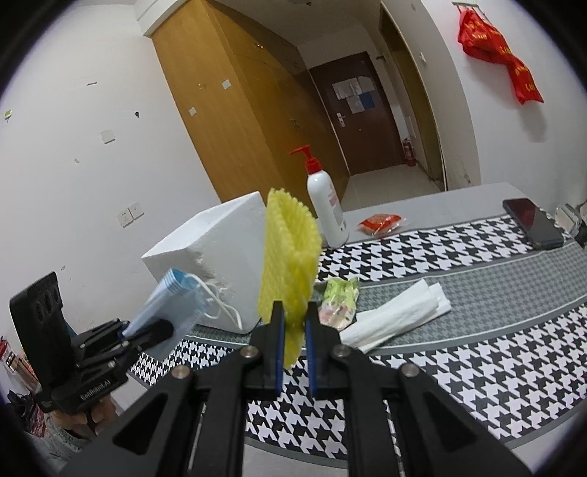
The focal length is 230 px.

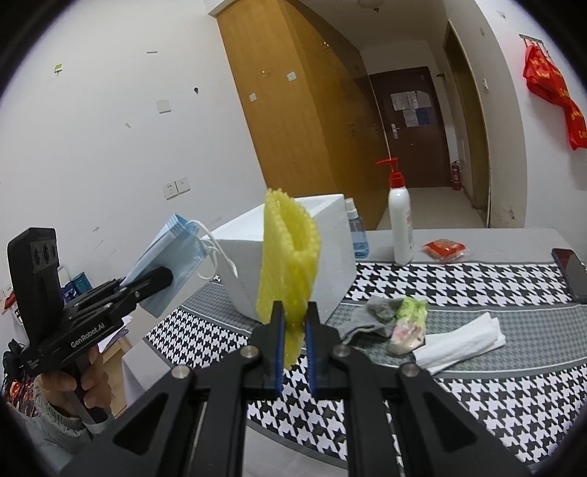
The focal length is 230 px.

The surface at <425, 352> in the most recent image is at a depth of 197 mm.
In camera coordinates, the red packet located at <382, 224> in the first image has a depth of 393 mm.
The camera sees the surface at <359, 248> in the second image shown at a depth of 471 mm.
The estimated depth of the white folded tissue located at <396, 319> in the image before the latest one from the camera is 212 mm.
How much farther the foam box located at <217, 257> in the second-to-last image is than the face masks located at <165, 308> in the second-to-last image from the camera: 114 mm.
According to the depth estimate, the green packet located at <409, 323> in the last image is 237 mm from the camera.
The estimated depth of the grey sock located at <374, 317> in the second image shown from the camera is 297 mm.
